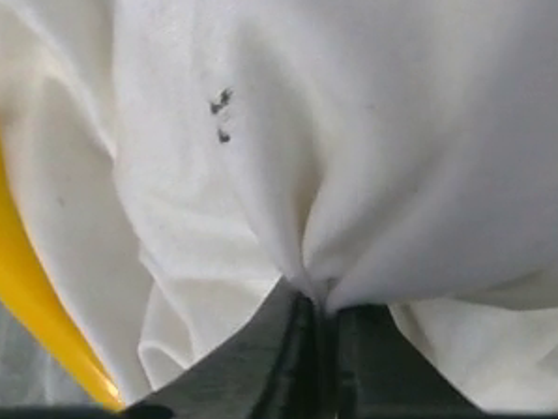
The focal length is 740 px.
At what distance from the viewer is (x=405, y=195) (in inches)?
4.94

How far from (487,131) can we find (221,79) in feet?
0.156

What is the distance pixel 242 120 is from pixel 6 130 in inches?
3.96

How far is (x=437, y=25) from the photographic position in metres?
0.126

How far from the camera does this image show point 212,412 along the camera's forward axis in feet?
0.256

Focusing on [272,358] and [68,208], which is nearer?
[272,358]

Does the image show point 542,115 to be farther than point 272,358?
Yes

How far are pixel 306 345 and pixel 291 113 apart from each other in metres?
0.045

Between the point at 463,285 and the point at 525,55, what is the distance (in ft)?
0.141

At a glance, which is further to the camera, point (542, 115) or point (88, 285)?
point (88, 285)

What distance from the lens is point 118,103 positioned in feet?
0.560

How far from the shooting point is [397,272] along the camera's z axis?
4.95 inches

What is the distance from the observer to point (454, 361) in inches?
6.35

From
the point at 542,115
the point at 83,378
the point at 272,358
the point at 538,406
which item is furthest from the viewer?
the point at 83,378

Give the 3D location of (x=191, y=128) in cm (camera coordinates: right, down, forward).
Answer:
(-1.8, -1.8, 16.0)

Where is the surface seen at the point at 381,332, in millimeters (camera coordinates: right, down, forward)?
(15, 17, 104)

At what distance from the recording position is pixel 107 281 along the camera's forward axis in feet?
0.624

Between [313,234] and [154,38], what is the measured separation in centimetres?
6.0

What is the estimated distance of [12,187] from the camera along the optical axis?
201 mm

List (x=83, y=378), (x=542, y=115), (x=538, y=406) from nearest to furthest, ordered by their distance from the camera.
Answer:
(x=542, y=115)
(x=538, y=406)
(x=83, y=378)

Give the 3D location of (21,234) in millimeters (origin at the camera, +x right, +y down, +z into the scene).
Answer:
(-66, 6, 199)

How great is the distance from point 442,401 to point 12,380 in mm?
261

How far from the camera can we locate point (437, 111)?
125 millimetres
